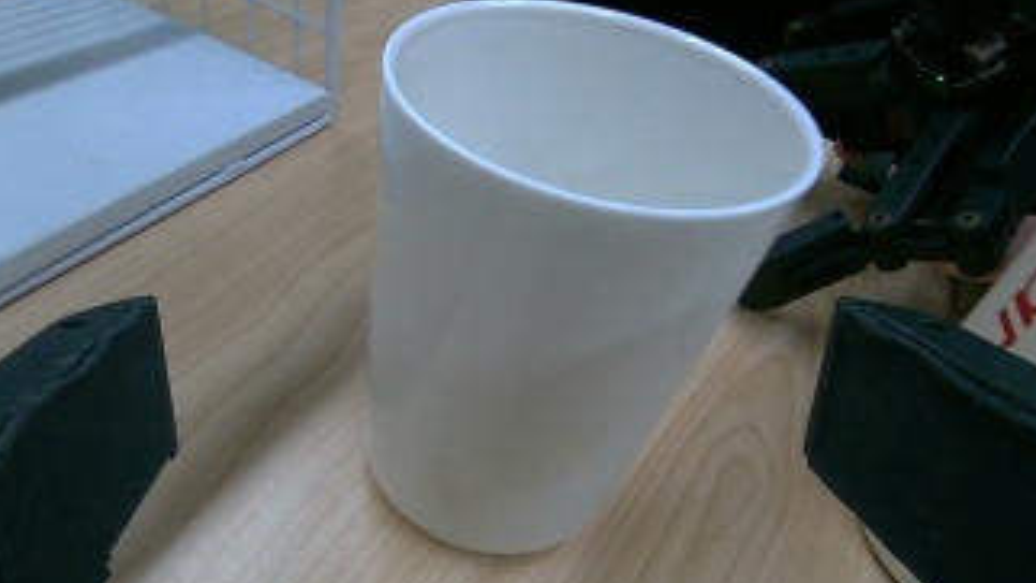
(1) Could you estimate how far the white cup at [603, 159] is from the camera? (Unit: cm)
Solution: It's 15.2 cm away.
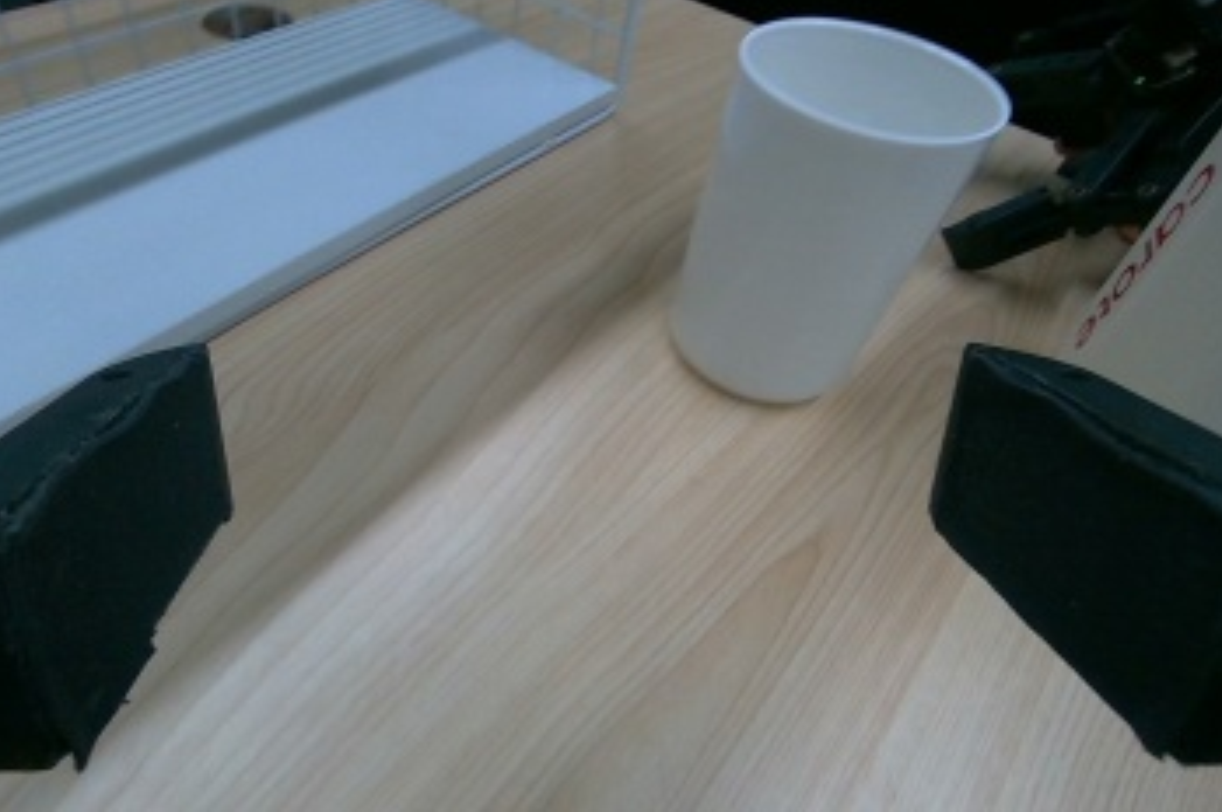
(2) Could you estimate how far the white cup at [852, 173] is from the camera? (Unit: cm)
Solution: It's 19.2 cm away.
